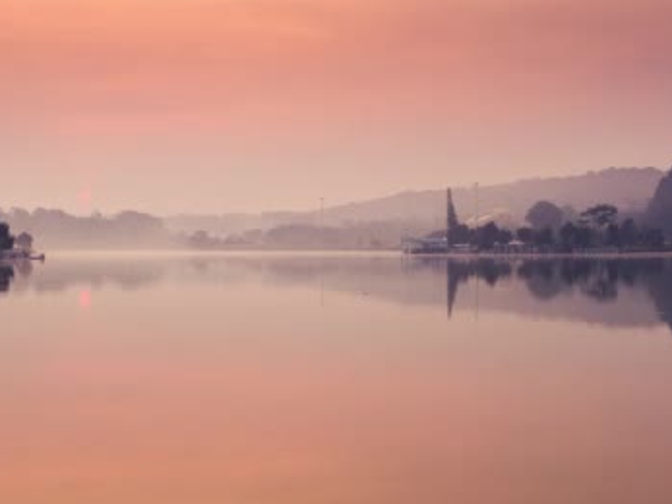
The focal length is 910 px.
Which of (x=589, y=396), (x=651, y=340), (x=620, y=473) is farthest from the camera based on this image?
(x=651, y=340)

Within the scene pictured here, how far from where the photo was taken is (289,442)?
22.5 metres

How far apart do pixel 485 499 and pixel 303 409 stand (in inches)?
389

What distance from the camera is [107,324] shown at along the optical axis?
174 feet

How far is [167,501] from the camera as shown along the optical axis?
1756cm

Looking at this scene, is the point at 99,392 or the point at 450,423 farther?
the point at 99,392

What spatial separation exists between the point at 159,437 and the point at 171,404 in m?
4.70

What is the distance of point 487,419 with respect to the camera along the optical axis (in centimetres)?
2552

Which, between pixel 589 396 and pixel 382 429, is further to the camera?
pixel 589 396

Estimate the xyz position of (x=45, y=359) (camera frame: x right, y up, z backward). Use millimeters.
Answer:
(-12216, -4526, -37809)

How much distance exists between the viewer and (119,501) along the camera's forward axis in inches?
690

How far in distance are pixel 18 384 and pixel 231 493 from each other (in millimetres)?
15841

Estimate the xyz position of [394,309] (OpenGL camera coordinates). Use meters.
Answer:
(4.13, -4.10, -65.53)

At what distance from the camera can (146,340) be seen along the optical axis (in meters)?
44.9

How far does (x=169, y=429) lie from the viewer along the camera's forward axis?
24120mm

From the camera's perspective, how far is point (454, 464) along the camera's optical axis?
2053 cm

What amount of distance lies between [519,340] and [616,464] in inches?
973

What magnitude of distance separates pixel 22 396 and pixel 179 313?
1260 inches

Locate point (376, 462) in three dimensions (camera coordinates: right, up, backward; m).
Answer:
(0.91, -4.74, -20.64)

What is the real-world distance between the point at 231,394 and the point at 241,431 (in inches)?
230

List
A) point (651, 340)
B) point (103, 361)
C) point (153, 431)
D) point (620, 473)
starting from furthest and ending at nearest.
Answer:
point (651, 340)
point (103, 361)
point (153, 431)
point (620, 473)

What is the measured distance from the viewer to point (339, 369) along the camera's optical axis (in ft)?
116

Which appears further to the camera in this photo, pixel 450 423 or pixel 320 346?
pixel 320 346
